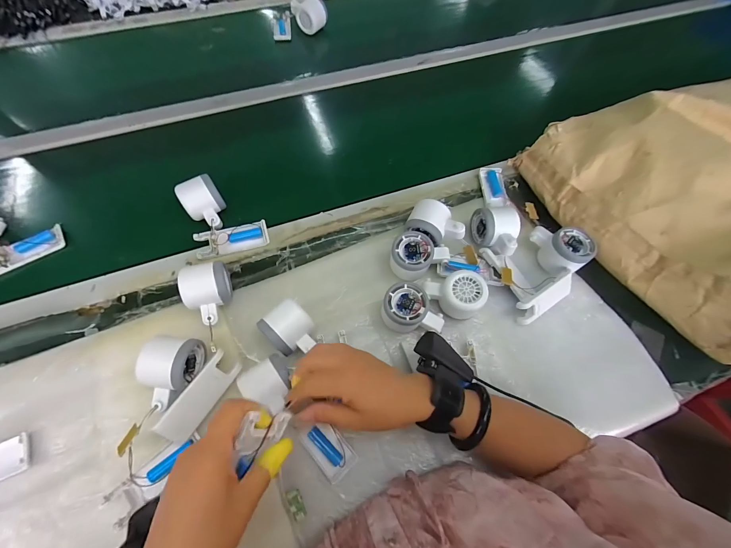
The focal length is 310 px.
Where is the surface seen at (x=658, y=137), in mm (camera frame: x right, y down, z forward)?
(431, -202, 457)

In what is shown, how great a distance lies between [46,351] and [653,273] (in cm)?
81.4

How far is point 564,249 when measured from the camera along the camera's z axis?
1.442 feet

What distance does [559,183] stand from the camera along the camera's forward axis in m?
0.488

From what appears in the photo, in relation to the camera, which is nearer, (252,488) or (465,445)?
(252,488)

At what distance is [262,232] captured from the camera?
476mm

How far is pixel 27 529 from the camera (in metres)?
0.323

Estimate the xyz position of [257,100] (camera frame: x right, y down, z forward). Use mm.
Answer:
(-217, -348, 620)

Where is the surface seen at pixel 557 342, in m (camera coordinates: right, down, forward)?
(0.349, 0.125, 0.563)

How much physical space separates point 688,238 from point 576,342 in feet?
0.695

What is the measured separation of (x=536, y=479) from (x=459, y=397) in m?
0.123

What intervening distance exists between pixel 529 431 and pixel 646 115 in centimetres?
50.8

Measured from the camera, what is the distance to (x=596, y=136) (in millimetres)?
489

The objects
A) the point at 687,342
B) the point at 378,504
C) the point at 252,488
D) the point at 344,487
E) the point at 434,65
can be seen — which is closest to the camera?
the point at 252,488

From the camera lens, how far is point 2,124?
26.87 inches

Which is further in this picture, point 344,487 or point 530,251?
point 530,251

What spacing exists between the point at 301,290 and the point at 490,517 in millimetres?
325

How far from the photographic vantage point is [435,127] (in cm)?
70.7

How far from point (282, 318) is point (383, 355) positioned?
140 mm

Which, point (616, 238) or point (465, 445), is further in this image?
point (616, 238)

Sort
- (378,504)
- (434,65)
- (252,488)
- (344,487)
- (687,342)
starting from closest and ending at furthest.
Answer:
(252,488) < (378,504) < (344,487) < (687,342) < (434,65)

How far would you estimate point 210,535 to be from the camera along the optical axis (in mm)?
215

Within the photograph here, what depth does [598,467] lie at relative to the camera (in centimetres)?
27.7
